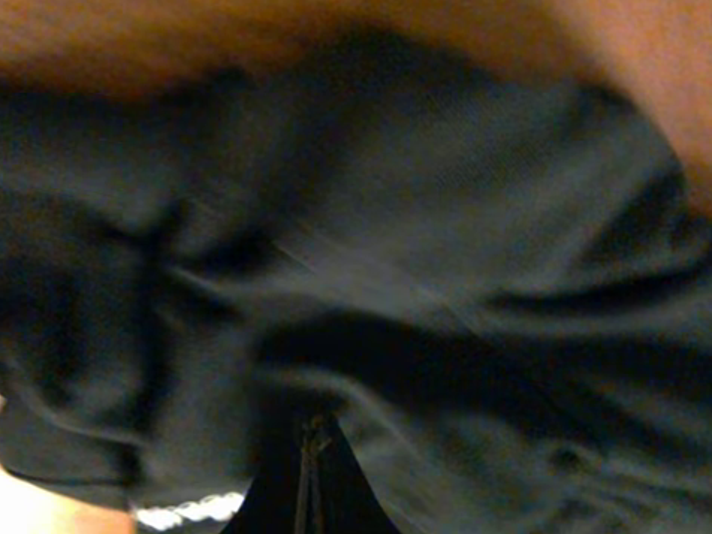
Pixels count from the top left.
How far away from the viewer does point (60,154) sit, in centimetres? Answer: 11.9 cm
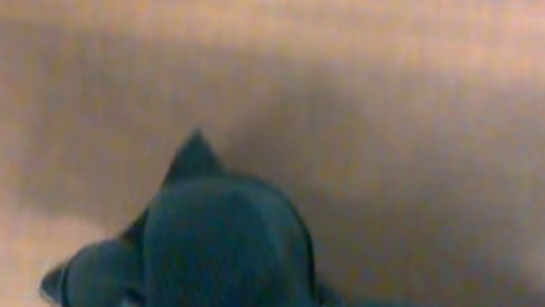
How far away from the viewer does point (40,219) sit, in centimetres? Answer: 41.6 cm
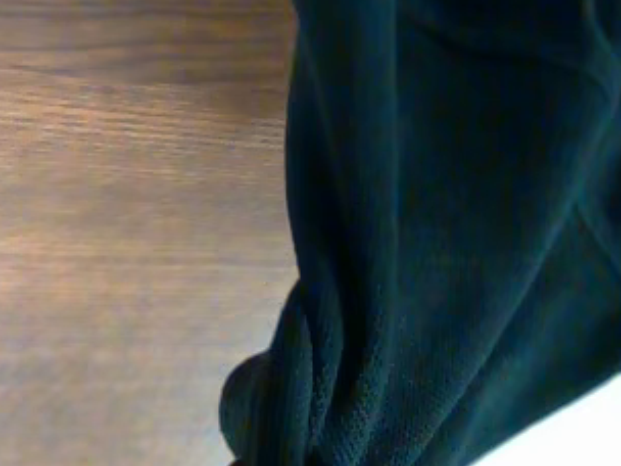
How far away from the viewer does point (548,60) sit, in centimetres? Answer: 23.1 cm
